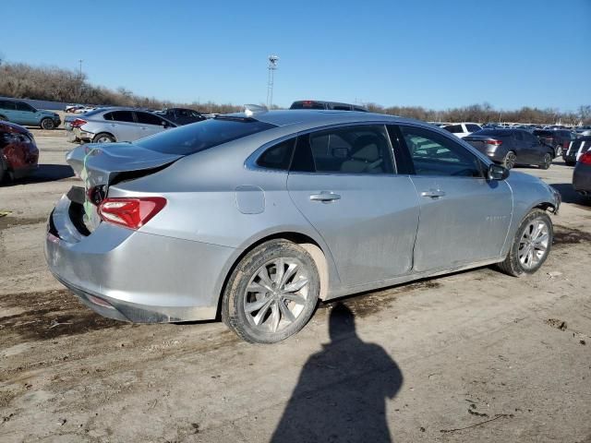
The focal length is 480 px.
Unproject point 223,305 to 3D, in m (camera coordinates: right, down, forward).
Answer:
(-0.49, 0.56, 3.23)

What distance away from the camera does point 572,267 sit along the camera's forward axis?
18.9 ft

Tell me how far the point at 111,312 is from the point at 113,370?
0.36 meters

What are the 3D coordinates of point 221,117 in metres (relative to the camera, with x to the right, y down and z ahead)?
(-0.65, -0.91, 4.22)

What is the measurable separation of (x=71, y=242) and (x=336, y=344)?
1952 millimetres

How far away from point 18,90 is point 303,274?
8240 centimetres

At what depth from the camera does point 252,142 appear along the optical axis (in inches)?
133

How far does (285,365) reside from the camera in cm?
318

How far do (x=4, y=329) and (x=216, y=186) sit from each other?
1887 mm

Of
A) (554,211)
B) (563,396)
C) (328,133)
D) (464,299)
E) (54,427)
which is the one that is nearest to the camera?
(54,427)

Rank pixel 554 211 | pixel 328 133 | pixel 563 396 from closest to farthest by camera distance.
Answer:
pixel 563 396 < pixel 328 133 < pixel 554 211

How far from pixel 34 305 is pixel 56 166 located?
9.60 metres

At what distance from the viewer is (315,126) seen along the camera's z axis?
3.66 meters

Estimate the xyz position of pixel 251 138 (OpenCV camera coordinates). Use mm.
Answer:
(-310, -585, 3410)

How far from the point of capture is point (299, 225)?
131 inches

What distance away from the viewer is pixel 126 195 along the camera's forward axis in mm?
2918

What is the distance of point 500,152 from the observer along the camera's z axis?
711 inches

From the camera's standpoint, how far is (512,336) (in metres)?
3.80

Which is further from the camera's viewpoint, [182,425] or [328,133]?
[328,133]

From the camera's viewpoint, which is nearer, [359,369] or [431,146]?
[359,369]

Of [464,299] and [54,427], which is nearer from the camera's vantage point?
[54,427]

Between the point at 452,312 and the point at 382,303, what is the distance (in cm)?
59

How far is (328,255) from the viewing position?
3559 millimetres
